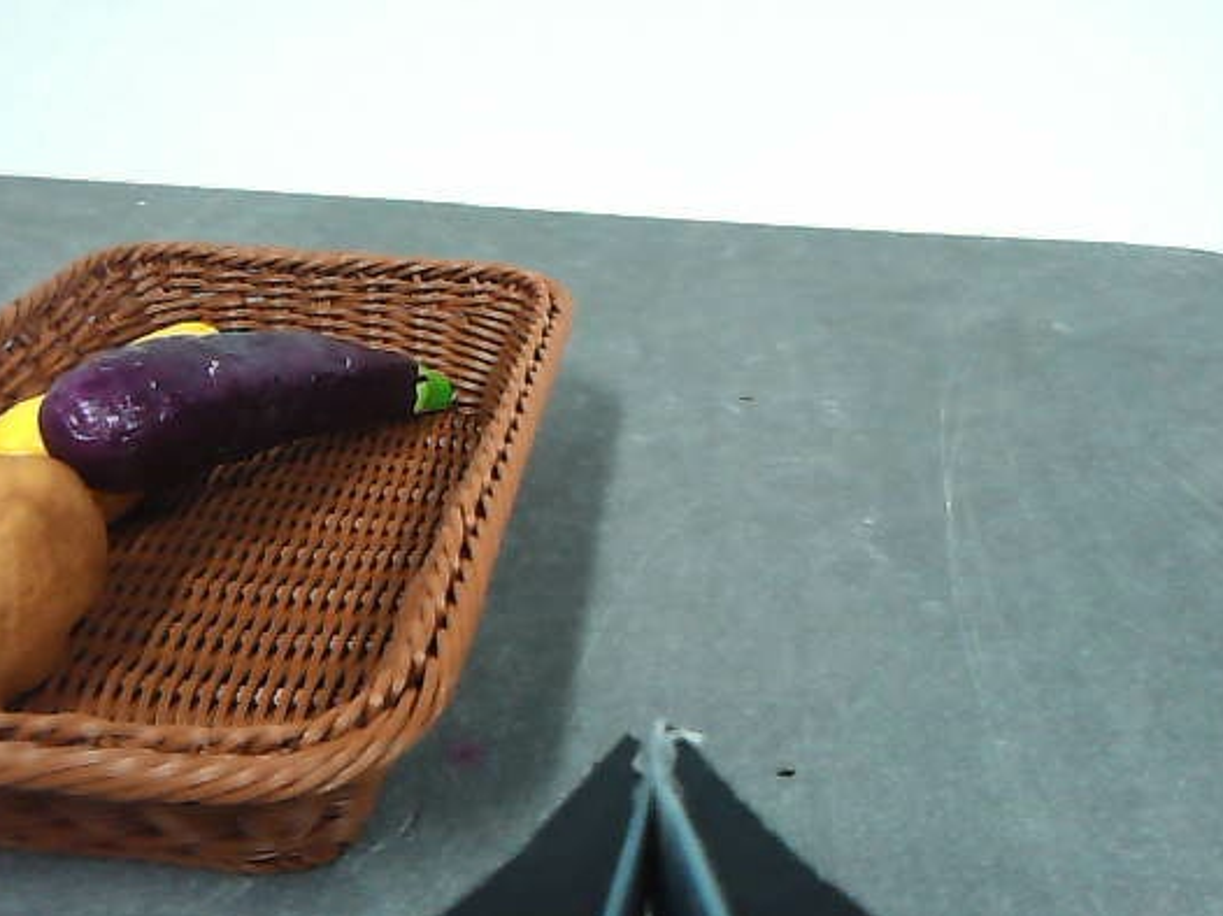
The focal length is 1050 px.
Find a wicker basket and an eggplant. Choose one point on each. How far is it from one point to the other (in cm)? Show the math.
Wicker basket: pixel (270, 645), depth: about 28.9 cm
Eggplant: pixel (152, 412), depth: about 28.3 cm
Gap across the image: about 7.0 cm
Depth gap = 28.9 - 28.3 = 0.6 cm
Distance = sqrt(gap across the image^2 + depth gap^2) = sqrt(7.0^2 + 0.6^2) = 7.0 cm
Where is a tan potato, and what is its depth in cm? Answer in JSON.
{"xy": [8, 540], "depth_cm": 24.2}
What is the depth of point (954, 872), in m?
0.260
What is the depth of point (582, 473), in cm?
41.0
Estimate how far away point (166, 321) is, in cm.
40.4
